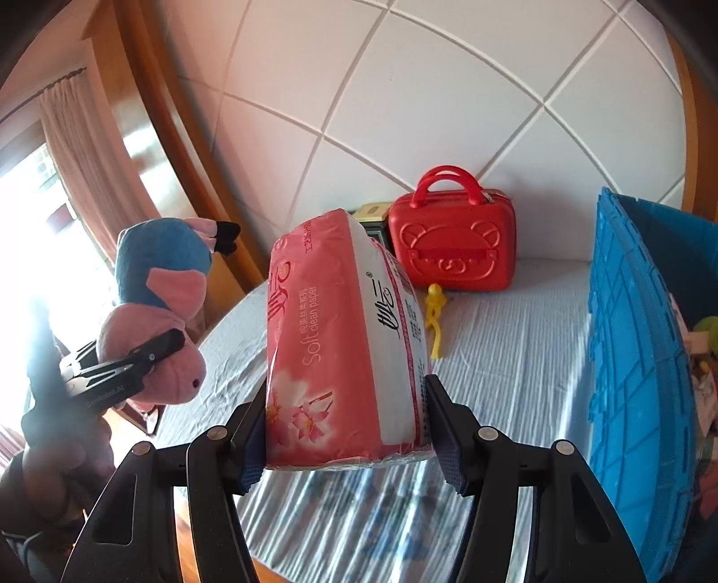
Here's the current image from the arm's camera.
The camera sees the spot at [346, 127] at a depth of 64.9 centimetres.
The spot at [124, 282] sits 16.9 centimetres from the camera.
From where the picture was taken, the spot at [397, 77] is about 50.5 centimetres away.
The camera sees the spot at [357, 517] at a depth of 36.4 centimetres.
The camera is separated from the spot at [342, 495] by 40.3 centimetres.
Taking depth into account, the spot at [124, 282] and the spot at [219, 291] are 108.2 centimetres apart.
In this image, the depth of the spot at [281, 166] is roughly 80.9 centimetres.
